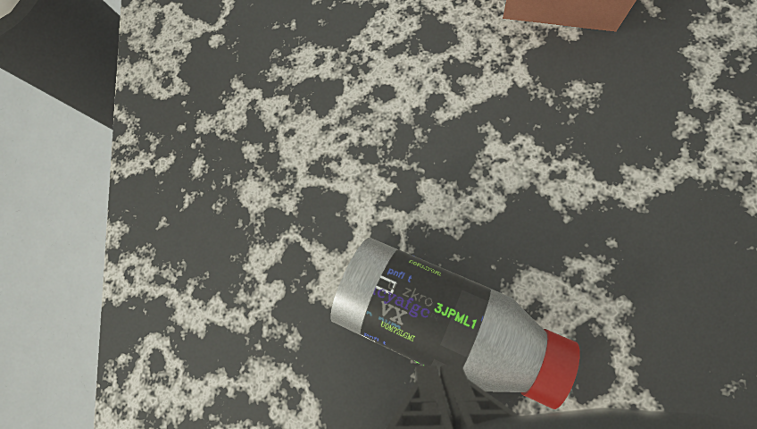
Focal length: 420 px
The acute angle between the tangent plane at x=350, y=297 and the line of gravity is 72°.
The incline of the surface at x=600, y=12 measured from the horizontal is 90°.
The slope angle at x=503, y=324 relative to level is 23°.
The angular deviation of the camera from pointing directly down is 15°.
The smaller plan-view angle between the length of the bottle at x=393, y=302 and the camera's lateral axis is 24°.
